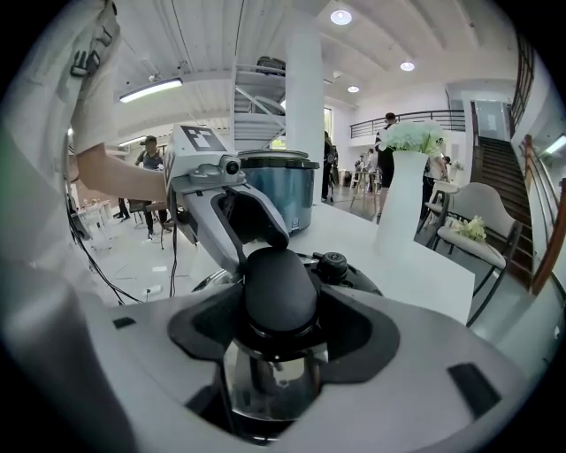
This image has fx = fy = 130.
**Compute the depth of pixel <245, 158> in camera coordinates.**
27.0 cm

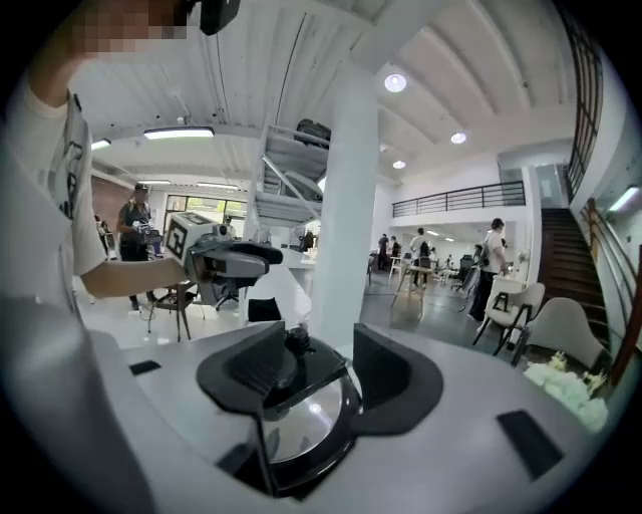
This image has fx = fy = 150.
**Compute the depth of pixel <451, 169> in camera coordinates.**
427.1 cm

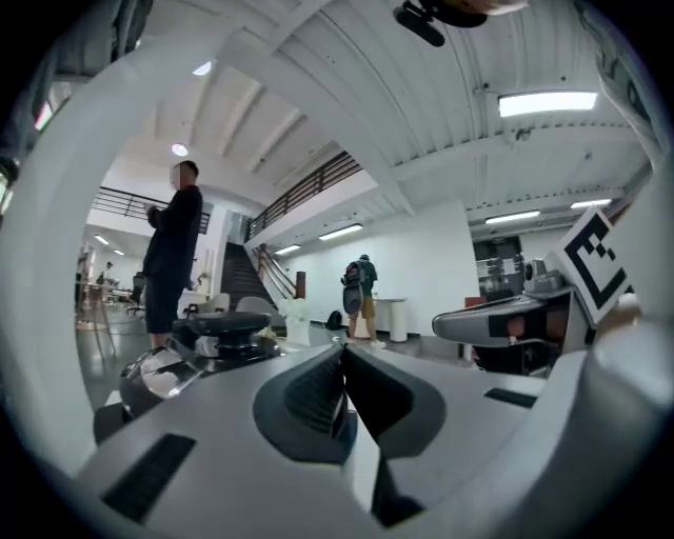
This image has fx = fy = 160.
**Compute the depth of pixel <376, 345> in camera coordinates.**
231.0 cm

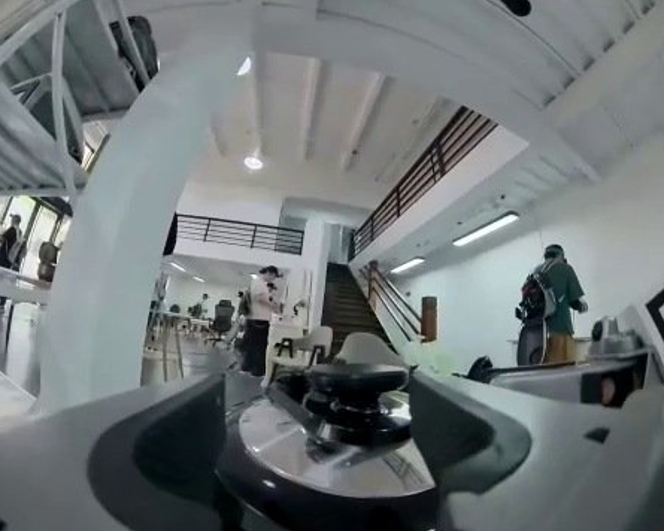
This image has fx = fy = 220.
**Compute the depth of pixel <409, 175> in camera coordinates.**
396.3 cm

